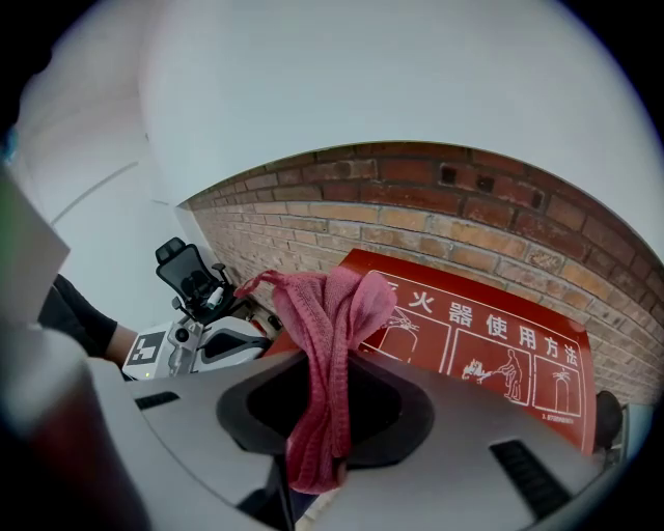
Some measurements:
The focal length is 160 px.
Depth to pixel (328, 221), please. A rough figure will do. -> 50 cm.
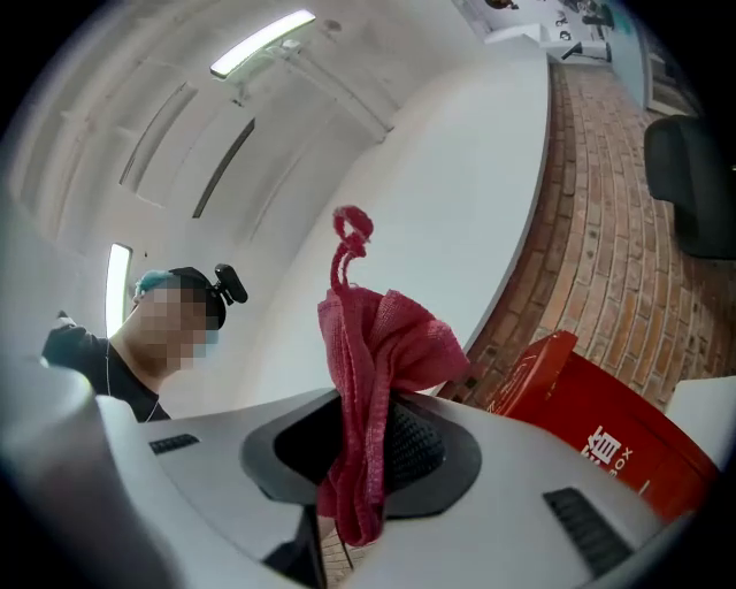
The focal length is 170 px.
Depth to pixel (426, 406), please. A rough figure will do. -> 8 cm.
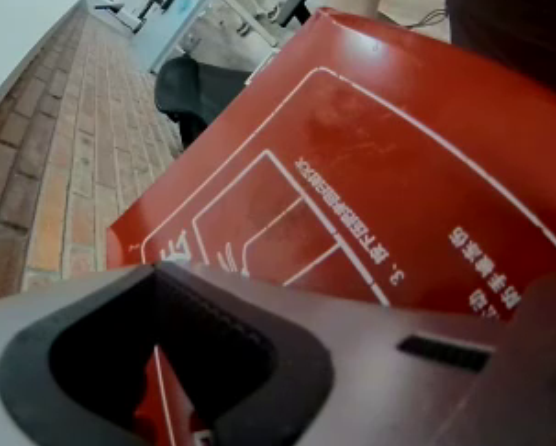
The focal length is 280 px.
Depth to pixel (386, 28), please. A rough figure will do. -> 11 cm.
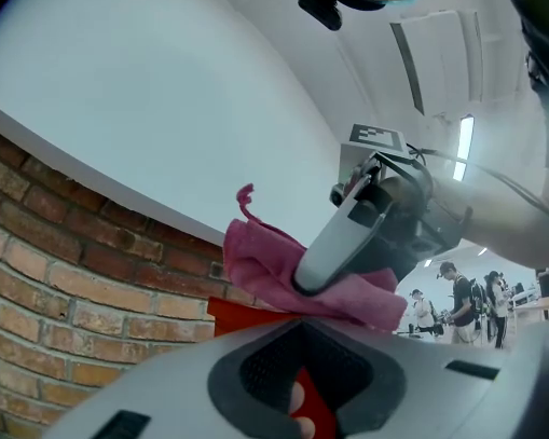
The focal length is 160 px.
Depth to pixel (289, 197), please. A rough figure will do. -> 59 cm.
